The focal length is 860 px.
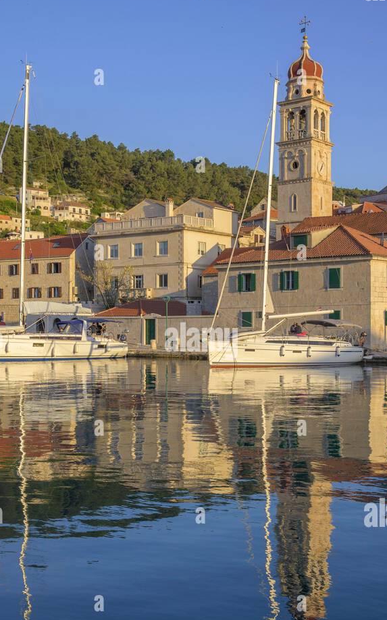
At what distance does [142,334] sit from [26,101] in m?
22.5

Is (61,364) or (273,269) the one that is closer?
(61,364)

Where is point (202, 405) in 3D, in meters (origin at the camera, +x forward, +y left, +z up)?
(26.03, -0.27, -2.93)

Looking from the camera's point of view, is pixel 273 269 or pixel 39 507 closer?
pixel 39 507

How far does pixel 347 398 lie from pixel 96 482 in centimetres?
1756

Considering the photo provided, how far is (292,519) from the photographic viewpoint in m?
10.4

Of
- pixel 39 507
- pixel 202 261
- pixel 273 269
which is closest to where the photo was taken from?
pixel 39 507

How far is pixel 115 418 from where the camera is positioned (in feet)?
73.5

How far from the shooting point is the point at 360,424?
21.1 m

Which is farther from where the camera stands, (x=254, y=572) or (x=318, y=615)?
(x=254, y=572)

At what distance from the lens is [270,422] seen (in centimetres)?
2133

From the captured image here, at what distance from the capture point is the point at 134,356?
62.9 meters

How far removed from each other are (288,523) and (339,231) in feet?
179

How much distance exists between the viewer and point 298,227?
2834 inches

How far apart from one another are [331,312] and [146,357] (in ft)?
45.5

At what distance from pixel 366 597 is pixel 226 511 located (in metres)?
3.63

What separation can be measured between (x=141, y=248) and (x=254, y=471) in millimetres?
64049

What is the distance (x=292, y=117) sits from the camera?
262 ft

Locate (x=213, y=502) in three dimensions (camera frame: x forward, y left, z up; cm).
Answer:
(1151, -28, -263)

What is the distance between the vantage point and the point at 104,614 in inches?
278

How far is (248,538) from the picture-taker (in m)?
9.54

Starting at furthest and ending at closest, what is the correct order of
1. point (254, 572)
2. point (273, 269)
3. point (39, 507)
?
point (273, 269) → point (39, 507) → point (254, 572)

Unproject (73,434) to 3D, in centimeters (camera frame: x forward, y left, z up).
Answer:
(1904, 268, -278)
